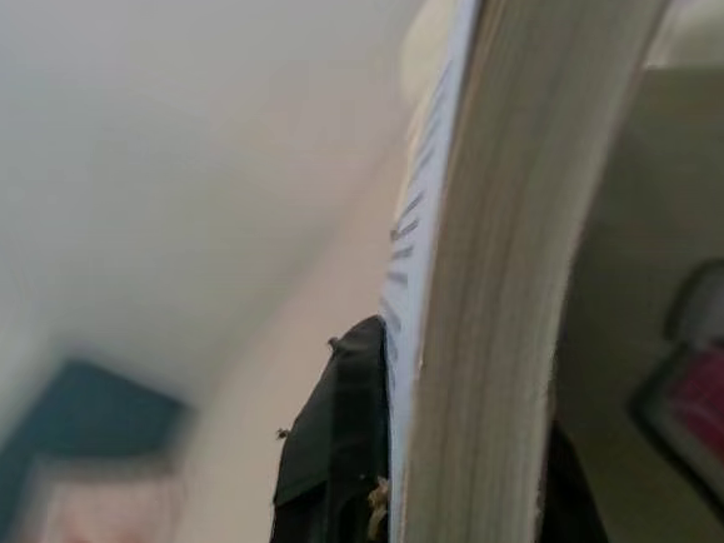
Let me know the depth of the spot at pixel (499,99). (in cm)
approximately 7.2 cm
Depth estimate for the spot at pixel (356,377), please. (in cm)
approximately 7.4 cm
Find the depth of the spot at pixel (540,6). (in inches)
approximately 2.8 in
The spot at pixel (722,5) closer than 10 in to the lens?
yep
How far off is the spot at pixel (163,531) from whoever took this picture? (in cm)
approximately 103.8 cm
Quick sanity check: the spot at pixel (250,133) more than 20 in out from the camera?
yep
